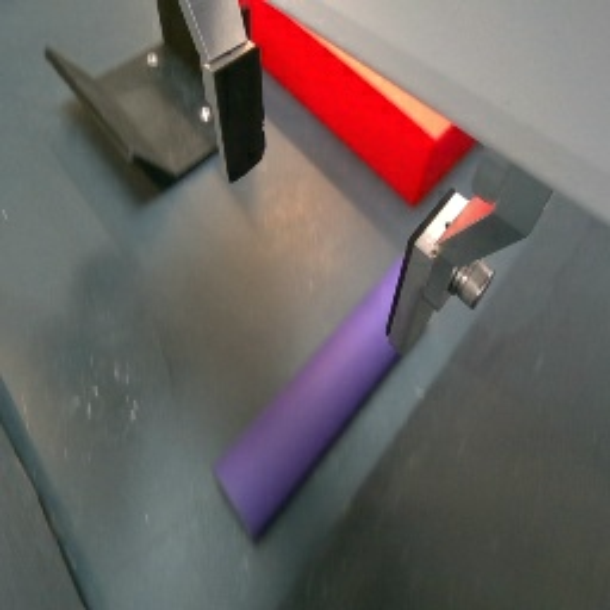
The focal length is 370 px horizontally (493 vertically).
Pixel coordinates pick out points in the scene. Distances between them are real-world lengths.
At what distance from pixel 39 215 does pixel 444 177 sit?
305mm

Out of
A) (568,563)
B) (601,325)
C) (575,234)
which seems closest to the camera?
(568,563)

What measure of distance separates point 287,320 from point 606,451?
0.527 ft

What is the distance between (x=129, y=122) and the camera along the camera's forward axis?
29.1 cm

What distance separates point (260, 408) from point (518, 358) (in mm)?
139

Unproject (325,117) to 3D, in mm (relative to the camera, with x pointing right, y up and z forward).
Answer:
(23, 119, 314)

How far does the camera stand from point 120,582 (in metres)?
0.173

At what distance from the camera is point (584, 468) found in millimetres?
135

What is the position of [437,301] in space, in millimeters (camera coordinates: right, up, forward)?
(43, 1, 115)

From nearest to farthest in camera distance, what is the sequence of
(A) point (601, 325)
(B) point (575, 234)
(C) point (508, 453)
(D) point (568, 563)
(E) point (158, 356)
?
(D) point (568, 563) < (C) point (508, 453) < (A) point (601, 325) < (E) point (158, 356) < (B) point (575, 234)

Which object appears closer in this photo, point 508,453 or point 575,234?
point 508,453

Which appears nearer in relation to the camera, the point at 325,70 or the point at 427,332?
the point at 427,332

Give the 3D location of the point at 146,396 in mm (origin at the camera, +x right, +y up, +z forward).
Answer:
(-86, -39, 211)

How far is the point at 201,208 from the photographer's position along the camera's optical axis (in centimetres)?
27.1

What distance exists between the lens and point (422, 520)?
15.6 centimetres

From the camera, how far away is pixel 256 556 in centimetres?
18.1

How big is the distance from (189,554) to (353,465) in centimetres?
9.0

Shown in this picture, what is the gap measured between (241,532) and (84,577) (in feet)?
0.243

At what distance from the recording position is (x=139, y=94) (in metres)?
0.310

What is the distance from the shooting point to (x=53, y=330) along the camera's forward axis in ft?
0.735

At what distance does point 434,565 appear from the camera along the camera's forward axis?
14.0 centimetres

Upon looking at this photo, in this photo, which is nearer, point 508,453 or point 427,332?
point 508,453

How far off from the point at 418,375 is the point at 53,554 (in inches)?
7.85
